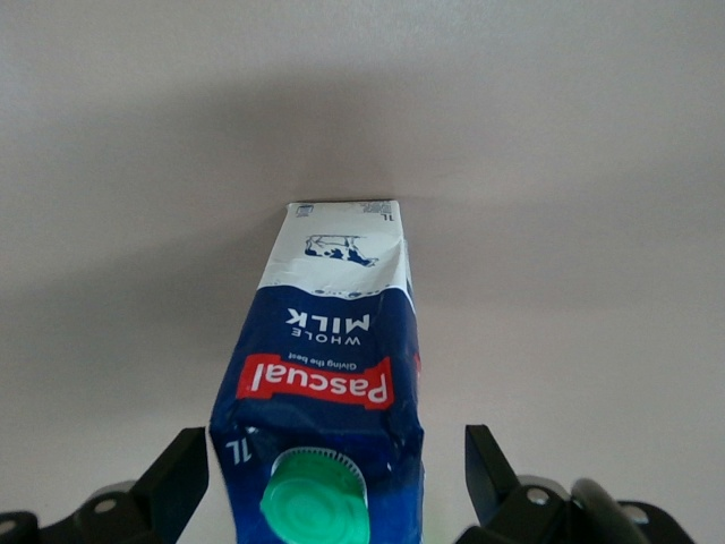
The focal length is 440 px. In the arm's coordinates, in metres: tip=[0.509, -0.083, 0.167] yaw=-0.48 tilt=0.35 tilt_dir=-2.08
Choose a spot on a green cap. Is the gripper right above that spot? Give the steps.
Green cap: at (315, 495)
Spot straight below the gripper: (336, 433)
Gap right in the picture ≈ -0.004 m
Gap up in the picture ≈ 0.012 m (as if seen from straight overhead; perspective puts the point's pixel below the landing spot)
Picture right, in the arm's axes = (cos(yaw), sin(yaw)) = (cos(-0.48), sin(-0.48)) = (0.887, -0.462)
Picture up, in the arm's axes = (-sin(yaw), cos(yaw)) = (0.462, 0.887)
Move = gap right · picture right + gap up · picture up = -0.004 · (0.887, -0.462) + 0.012 · (0.462, 0.887) = (0.002, 0.012) m
Target = tip + move = (0.509, -0.083) + (0.002, 0.012) = (0.511, -0.071) m
Distance to move = √(0.002² + 0.012²) = 0.012 m
Lined up (within 0.02 m)? 0.012 < 0.02, so yes
